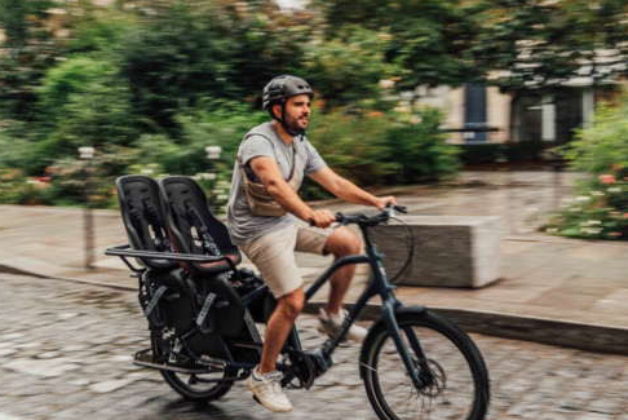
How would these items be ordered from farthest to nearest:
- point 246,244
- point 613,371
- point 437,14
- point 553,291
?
point 437,14
point 553,291
point 613,371
point 246,244

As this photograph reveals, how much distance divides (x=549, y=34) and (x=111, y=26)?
10.8 metres

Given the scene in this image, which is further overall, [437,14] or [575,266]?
[437,14]

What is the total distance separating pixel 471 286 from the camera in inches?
284

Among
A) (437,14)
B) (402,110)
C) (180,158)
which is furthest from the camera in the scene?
(437,14)

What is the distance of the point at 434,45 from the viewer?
20912mm

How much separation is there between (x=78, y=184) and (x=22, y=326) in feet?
26.3

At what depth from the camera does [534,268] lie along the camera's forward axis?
26.0 ft

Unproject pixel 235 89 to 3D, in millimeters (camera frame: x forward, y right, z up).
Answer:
(15944, -1434, 2215)

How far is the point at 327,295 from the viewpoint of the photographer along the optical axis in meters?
4.67

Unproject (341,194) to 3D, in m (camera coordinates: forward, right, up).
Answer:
(4.55, 0.15, 0.08)

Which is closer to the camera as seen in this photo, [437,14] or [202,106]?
[202,106]

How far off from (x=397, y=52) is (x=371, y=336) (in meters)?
17.0

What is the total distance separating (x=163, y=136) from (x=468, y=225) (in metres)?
8.42

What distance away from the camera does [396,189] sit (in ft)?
51.3

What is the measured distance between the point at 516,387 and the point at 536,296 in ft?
6.13

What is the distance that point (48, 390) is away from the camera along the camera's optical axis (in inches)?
208

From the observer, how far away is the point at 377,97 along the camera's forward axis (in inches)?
635

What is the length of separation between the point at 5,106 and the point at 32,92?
2.20 ft

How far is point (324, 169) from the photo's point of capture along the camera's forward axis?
4.67 metres

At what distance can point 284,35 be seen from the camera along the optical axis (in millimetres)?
16414

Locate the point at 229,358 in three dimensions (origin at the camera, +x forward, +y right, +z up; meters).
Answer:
(4.63, -0.45, -0.80)

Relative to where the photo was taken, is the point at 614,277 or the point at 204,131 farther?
the point at 204,131
